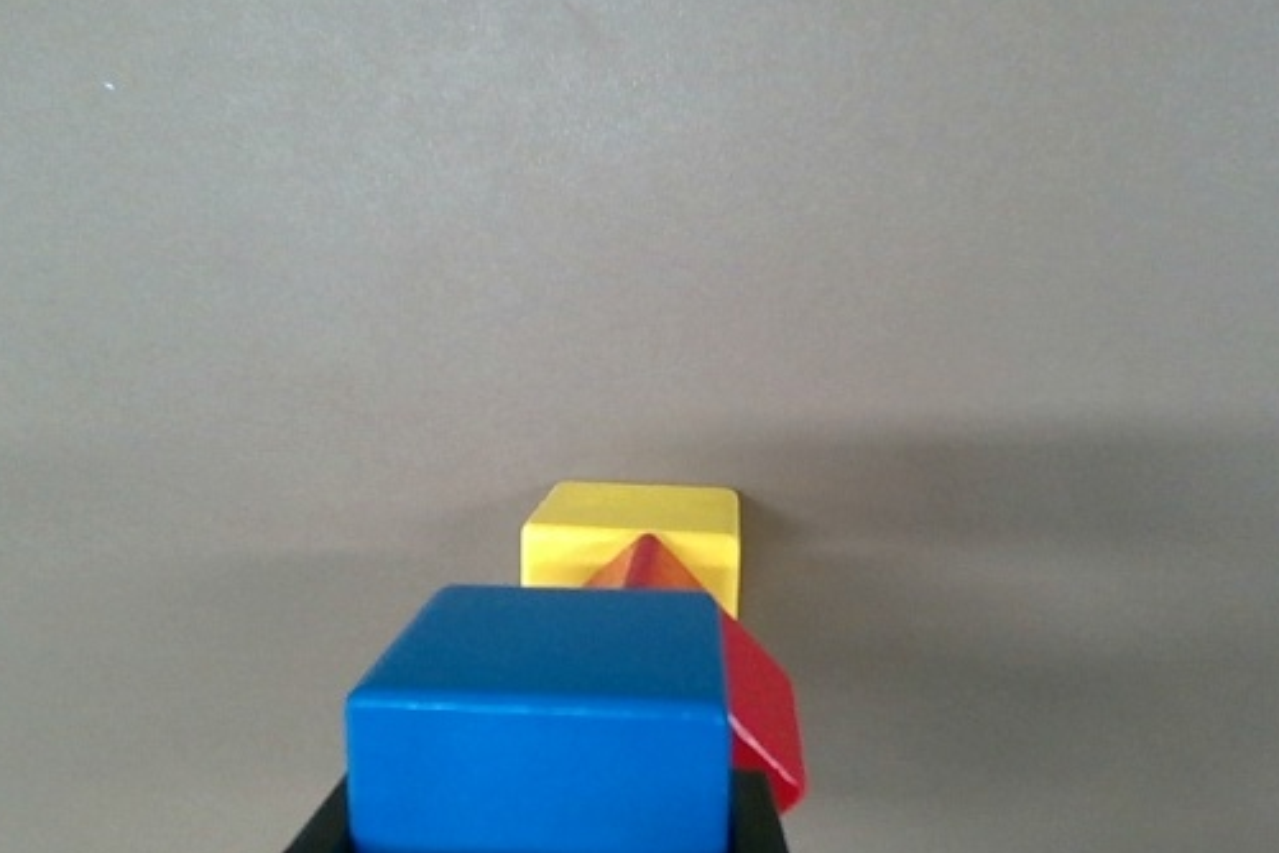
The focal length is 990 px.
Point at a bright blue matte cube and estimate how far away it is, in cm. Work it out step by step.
Position in the image: (542, 838)
Edge pixels: (351, 806), (728, 814)
Size in the image = sqrt((728 - 351)**2 + (814 - 806)**2) = 377 px
Actual size ~ 5.1 cm
Distance from the camera = focal length * actual size / size in the image = 990 * 5.1 / 377 = 13.4 cm
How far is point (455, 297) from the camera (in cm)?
26.2
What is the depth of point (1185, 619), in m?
0.26
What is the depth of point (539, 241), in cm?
25.7
